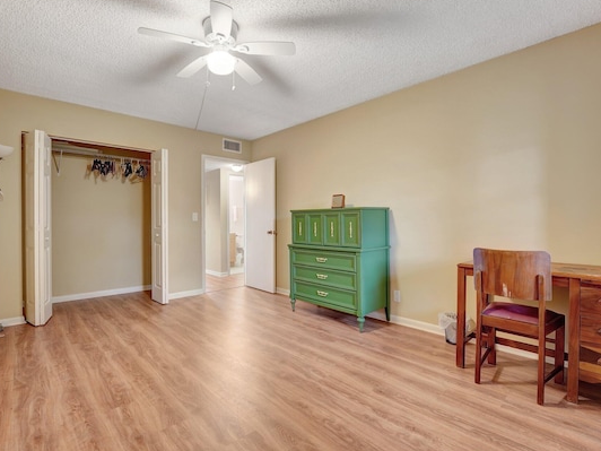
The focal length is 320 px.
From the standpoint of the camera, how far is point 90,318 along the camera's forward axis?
3.67m

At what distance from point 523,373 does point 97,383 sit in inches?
119

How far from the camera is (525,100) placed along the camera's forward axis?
2661 millimetres

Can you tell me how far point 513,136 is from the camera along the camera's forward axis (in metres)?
2.72

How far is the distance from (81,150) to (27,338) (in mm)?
2742

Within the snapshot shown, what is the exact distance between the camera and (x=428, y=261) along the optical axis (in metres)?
3.25

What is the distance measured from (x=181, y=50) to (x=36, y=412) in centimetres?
272

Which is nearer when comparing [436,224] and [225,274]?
[436,224]

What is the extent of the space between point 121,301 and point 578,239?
5.11 metres

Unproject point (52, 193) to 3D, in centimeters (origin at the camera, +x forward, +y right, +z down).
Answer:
(439, -345, -44)

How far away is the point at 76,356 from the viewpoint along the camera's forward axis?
103 inches

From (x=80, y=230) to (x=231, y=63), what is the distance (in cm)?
380

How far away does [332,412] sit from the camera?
188 cm

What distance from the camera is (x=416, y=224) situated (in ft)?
11.0

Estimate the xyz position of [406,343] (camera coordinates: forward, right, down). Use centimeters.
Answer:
(297, 96, 107)

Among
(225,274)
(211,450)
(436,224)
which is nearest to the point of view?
(211,450)

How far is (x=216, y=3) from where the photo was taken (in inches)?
73.6

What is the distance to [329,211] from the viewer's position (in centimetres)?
358

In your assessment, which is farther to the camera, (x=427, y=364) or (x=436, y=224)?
(x=436, y=224)

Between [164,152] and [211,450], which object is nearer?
[211,450]

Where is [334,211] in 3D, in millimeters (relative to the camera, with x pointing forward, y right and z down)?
(3514, 373, -148)

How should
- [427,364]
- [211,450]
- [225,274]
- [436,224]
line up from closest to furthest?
[211,450], [427,364], [436,224], [225,274]

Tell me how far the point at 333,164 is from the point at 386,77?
1.27 m
